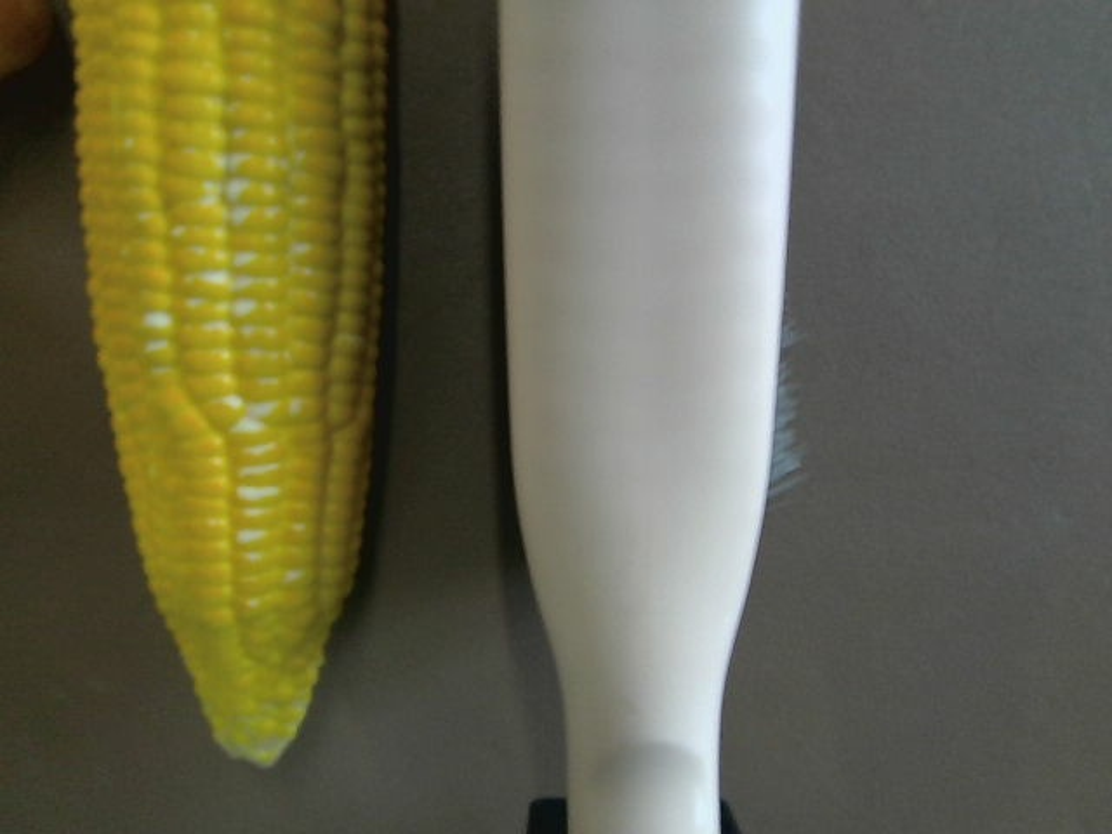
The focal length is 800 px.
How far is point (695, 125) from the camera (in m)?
0.090
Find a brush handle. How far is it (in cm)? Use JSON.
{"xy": [647, 108], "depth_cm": 8.9}
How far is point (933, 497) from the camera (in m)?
0.163
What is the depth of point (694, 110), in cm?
9.0
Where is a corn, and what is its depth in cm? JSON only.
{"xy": [233, 113], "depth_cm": 11.6}
